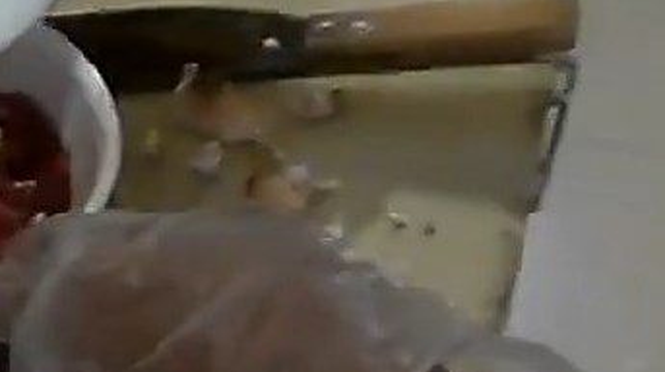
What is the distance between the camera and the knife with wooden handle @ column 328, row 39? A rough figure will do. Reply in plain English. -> In this image, the depth of the knife with wooden handle @ column 328, row 39 is roughly 1.36 meters.
